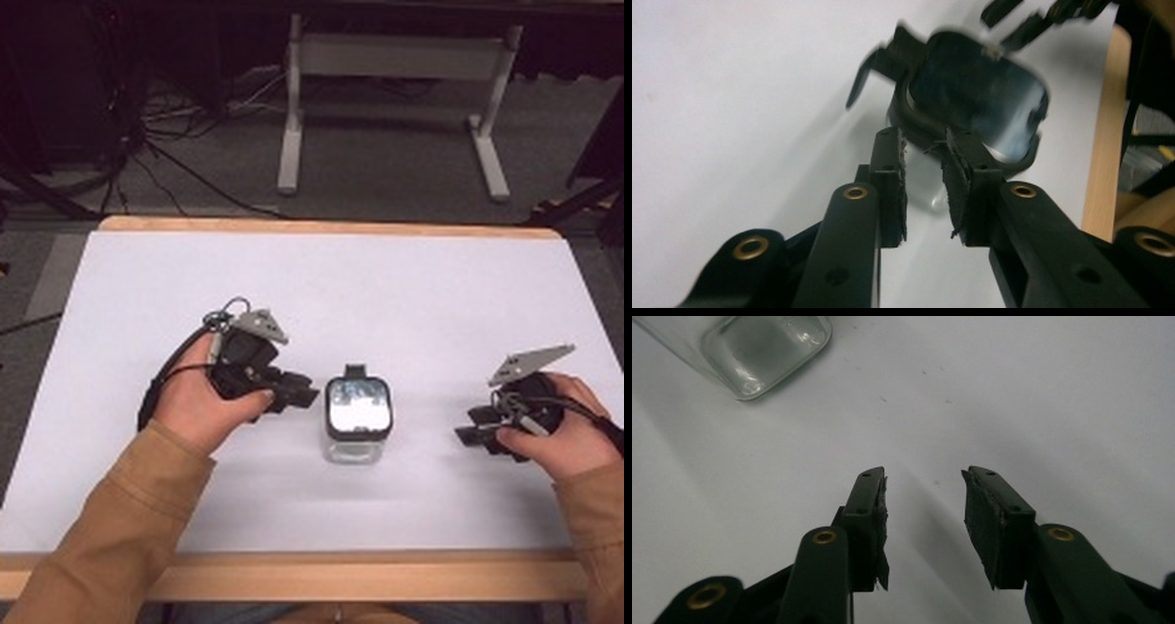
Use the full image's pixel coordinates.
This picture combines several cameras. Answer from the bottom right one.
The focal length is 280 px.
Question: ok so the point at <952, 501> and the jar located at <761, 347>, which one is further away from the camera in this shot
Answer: the jar located at <761, 347>

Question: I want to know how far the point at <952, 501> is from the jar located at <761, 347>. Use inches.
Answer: about 5.7 inches

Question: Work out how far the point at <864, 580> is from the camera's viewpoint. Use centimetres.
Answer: about 7.3 centimetres

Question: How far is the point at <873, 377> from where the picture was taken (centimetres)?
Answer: about 15.9 centimetres

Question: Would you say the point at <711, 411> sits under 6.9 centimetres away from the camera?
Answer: no

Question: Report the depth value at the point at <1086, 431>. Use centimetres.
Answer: about 14.2 centimetres

